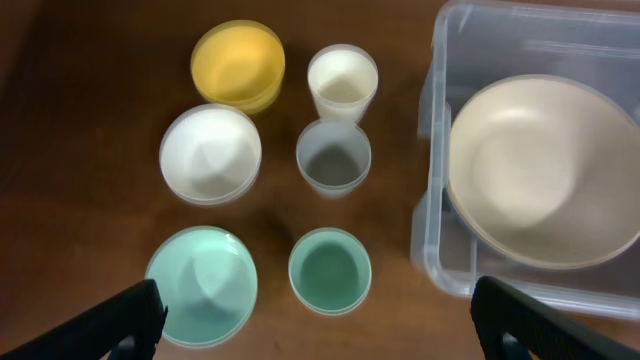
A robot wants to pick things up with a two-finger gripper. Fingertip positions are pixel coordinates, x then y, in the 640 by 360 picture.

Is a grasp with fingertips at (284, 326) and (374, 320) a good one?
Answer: No

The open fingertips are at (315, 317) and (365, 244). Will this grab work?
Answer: Yes

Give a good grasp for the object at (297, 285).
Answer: [[286, 270], [370, 257]]

